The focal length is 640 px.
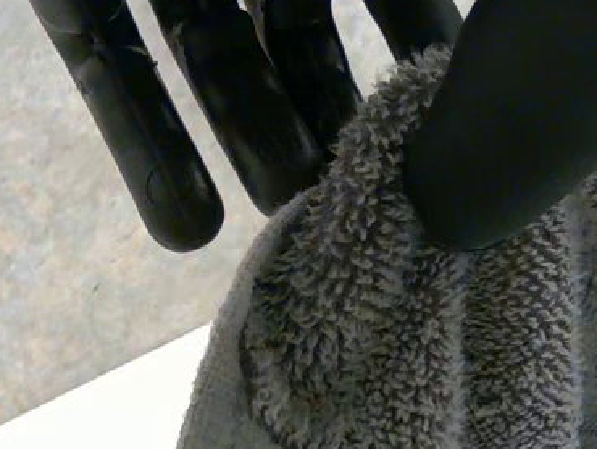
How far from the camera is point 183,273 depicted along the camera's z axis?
804 millimetres

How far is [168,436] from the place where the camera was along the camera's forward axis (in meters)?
0.593

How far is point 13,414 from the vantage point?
754 mm

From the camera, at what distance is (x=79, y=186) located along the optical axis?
750mm

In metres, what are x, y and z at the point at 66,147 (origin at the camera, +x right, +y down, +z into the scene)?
(-0.258, -0.086, 0.741)

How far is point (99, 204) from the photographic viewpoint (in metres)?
0.761

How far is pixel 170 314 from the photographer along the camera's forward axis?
0.804m

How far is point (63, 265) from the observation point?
0.755 meters

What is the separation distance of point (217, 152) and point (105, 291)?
0.211m

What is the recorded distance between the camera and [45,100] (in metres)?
0.728

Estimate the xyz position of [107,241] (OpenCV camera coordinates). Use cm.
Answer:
(-22.2, 2.0, 76.8)

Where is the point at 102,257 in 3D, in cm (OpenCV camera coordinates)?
(-22.8, 3.9, 76.9)

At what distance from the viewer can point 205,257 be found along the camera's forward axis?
811 mm
